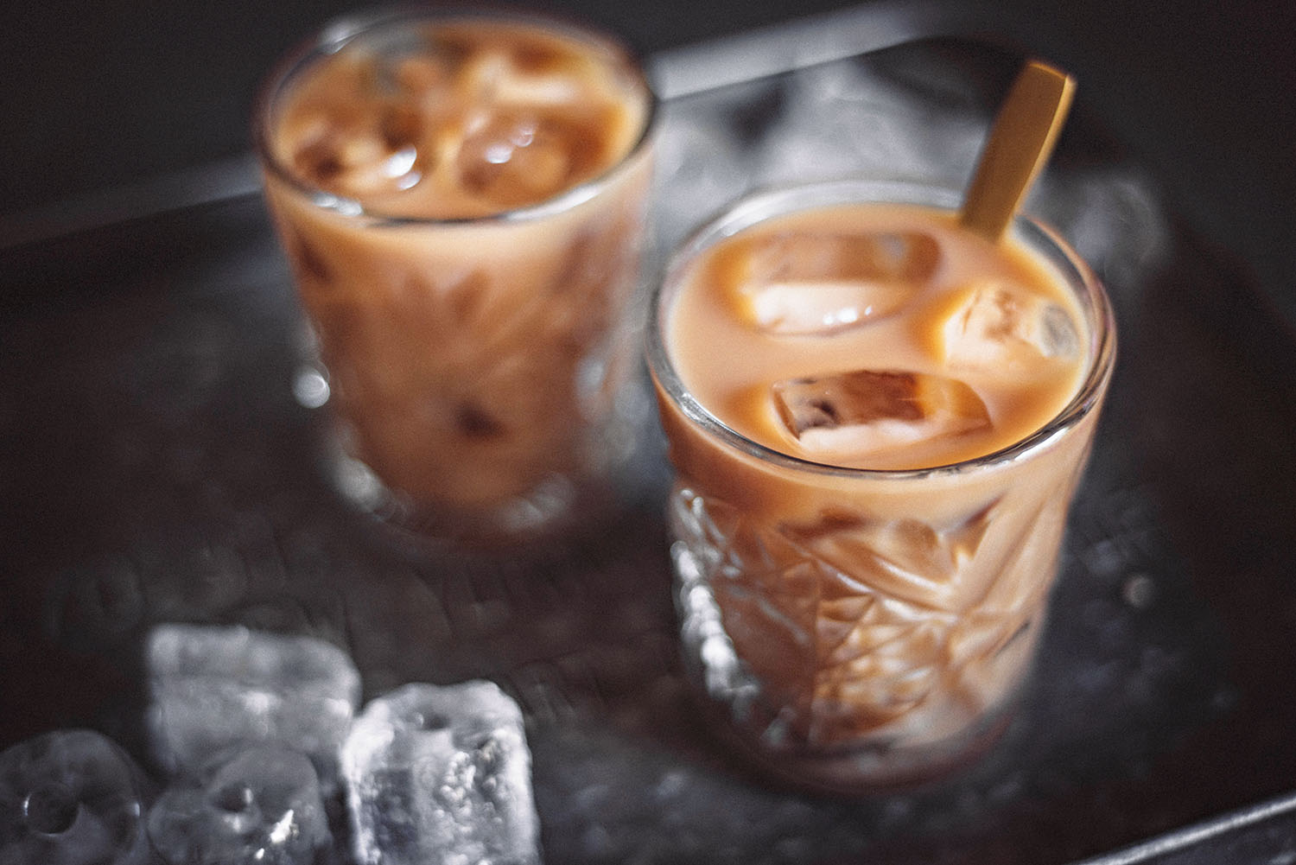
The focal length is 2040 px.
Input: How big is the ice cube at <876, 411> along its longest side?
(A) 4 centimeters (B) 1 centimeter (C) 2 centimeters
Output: (A)
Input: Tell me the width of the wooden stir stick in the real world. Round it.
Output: 1 centimeter
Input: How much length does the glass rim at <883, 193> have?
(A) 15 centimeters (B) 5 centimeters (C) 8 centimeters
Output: (C)
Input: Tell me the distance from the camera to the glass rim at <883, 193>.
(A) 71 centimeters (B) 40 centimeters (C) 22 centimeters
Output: (B)
